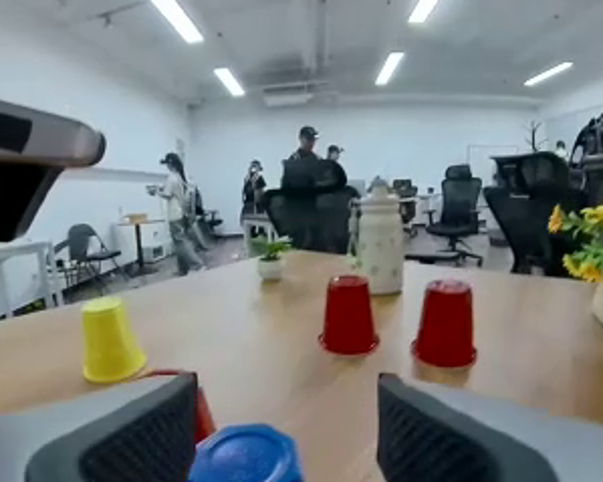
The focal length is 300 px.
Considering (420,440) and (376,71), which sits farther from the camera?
(376,71)

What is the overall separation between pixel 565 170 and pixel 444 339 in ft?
3.50

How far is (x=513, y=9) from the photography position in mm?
3239

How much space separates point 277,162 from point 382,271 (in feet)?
18.04

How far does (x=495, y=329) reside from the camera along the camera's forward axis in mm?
345

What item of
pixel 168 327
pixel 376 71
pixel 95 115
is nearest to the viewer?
pixel 168 327

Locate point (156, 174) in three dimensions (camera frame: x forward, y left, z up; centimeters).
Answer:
(493.0, 253.9, 116.0)

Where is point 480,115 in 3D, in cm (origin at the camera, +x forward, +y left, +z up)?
(524.5, -353.2, 241.5)

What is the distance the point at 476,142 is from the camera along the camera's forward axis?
17.382ft

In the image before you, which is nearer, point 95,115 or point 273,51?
point 95,115

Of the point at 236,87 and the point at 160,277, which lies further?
the point at 236,87

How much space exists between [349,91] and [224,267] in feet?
18.48

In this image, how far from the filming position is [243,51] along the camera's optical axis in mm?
4383

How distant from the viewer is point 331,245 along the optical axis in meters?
1.34

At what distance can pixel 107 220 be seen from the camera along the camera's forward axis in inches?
147.97

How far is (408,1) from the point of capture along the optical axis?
3417mm

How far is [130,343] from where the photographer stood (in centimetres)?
30.0

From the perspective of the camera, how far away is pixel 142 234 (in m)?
4.33

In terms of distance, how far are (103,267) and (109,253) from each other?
47.0 cm

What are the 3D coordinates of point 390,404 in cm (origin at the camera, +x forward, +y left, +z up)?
(8.1, -2.6, -4.7)

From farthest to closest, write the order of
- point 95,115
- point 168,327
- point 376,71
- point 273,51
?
point 376,71, point 273,51, point 95,115, point 168,327

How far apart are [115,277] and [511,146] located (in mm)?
7153

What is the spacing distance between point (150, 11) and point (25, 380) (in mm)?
4194
